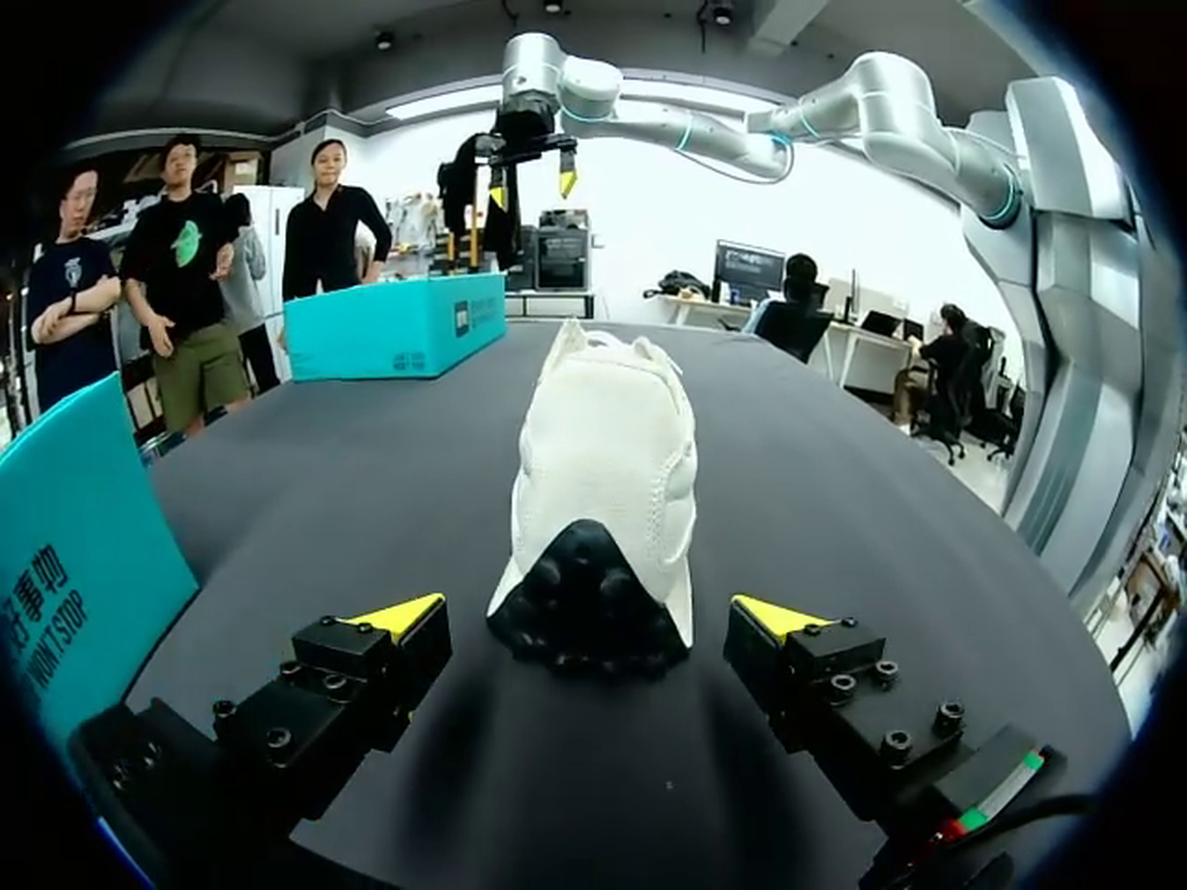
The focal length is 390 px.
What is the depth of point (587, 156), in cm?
247.5
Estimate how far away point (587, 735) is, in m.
0.12
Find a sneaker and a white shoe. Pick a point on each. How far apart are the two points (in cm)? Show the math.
Sneaker: pixel (603, 505), depth ≈ 11.4 cm
White shoe: pixel (607, 440), depth ≈ 11.3 cm
Difference in the image plane ≈ 1.9 cm
Depth difference = 11.4 - 11.3 = 0.1 cm
Distance = √(difference in the image plane² + depth difference²) = √(1.9² + 0.1²) = 1.9 cm
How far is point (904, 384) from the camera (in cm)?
246.3
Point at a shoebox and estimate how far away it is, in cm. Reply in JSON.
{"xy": [418, 325], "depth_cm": 47.5}
